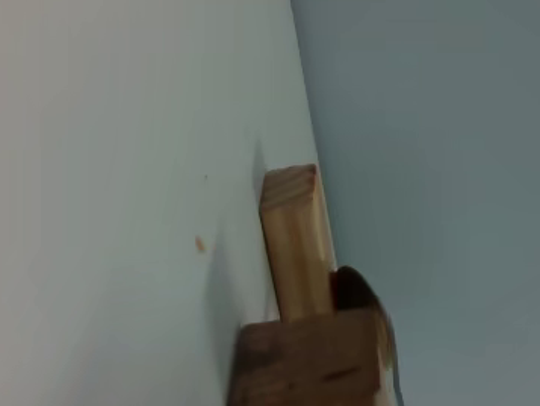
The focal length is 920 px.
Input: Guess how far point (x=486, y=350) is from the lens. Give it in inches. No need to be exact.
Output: 21 in
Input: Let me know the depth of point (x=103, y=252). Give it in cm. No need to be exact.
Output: 12 cm
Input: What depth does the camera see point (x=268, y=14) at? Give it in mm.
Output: 353 mm
